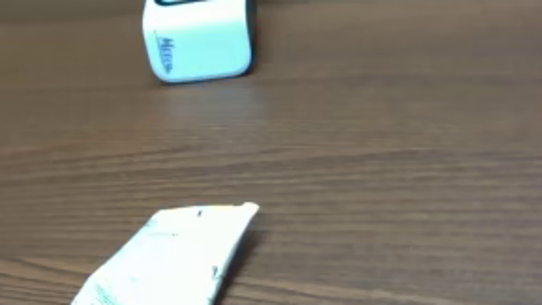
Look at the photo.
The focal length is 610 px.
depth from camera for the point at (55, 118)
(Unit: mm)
523 mm.
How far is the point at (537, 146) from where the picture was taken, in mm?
Roughly 390 mm.
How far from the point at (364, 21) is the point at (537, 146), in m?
Somewhere around 0.238 m.
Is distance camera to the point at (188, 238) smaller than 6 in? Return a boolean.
False
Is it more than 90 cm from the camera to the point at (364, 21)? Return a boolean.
False
